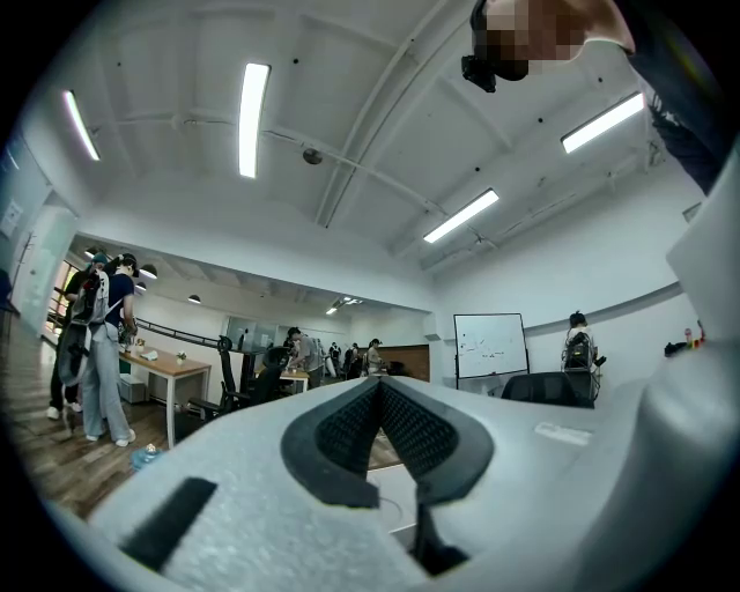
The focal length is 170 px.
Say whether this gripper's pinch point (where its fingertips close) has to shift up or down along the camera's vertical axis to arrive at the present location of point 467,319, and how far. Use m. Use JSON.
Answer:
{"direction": "down", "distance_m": 0.309}

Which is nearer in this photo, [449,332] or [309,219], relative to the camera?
[309,219]

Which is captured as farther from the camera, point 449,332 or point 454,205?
point 449,332

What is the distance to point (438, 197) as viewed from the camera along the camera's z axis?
238.0 centimetres

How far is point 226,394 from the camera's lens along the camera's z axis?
121.8 cm

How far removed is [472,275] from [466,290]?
0.323 m

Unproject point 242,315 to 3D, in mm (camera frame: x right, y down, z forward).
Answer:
(-4057, 654, 4637)

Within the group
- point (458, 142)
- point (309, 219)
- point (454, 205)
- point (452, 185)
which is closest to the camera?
point (458, 142)

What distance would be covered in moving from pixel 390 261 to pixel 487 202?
2170mm

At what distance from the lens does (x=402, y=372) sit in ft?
7.873

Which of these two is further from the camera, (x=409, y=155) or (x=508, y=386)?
(x=409, y=155)

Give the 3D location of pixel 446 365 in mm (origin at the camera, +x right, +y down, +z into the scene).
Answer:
(1510, 1480, 3271)

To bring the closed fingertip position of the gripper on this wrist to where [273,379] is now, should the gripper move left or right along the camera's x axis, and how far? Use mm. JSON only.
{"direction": "left", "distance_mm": 706}

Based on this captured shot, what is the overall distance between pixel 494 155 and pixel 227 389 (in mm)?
3927

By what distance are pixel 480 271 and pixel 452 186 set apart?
1695 millimetres

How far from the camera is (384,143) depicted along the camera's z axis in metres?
1.639

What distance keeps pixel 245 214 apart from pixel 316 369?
2.892 m

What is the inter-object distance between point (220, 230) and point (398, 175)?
9.277 ft

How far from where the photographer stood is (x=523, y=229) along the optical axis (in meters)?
2.280

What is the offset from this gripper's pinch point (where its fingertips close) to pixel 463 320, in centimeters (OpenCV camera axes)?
(124.6, 32.2, 215.3)

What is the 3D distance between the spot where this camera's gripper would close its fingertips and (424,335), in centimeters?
400.9

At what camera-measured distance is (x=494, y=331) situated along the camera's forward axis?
2173 millimetres

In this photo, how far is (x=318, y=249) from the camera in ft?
9.485

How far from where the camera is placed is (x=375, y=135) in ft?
5.134

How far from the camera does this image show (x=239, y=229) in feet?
7.515

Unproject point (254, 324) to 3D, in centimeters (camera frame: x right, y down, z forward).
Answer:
(-373.9, 96.0, 485.2)

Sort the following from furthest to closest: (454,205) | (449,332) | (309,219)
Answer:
(449,332), (309,219), (454,205)
